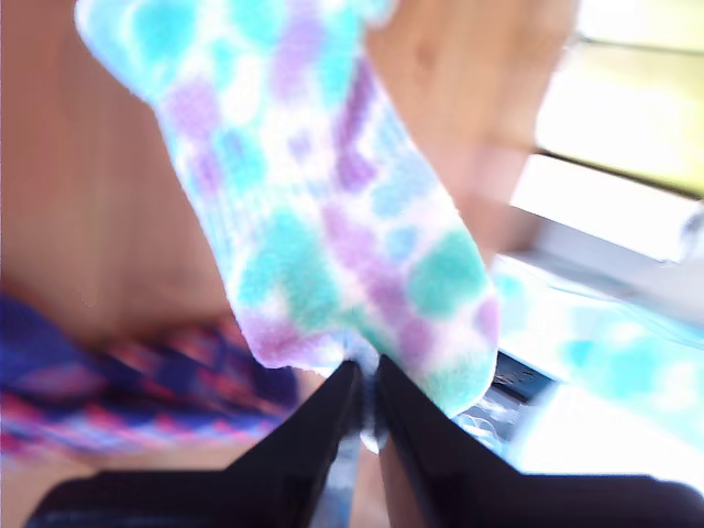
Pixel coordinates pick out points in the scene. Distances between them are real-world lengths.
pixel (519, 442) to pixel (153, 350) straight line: 44.5 cm
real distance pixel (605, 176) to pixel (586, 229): 5.1 cm
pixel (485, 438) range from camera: 53.1 cm
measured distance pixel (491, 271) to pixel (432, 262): 40.9 cm
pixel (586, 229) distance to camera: 47.0 cm
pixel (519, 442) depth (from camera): 54.3 cm
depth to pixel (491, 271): 52.5 cm
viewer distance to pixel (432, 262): 13.4 cm
